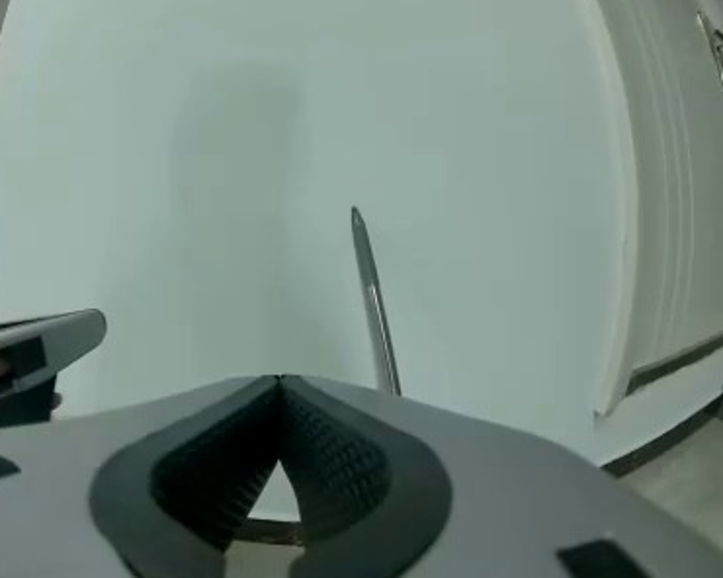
Prompt: How far is the spot at pixel x=383, y=4 away from the point seen at x=374, y=301, in inches? Answer in a sentence.
Response: The point seen at x=374, y=301 lies at a distance from the spot at pixel x=383, y=4 of about 19.7 inches.

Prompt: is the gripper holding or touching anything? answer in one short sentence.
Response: no, there's nothing held between its jaws.

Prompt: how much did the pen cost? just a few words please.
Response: can't tell from the photo.

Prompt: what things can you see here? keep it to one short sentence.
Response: a pen on a white surface, the gripper's grey and black jaws, a grey and black object at the left edge, and a pale ridged panel on the right.

Prompt: Tell me the distance between the camera and the point seen at x=374, y=301. (Unit: inches) Answer in a sentence.
Response: The range from the camera to the point seen at x=374, y=301 is 18.7 inches.

Prompt: Which lies at a shorter distance from the camera: the spot at pixel x=434, y=8 or the spot at pixel x=167, y=51? Answer in a sentence.
Response: Comparing the spot at pixel x=434, y=8 with the spot at pixel x=167, y=51, the nearer to the camera is the spot at pixel x=167, y=51.

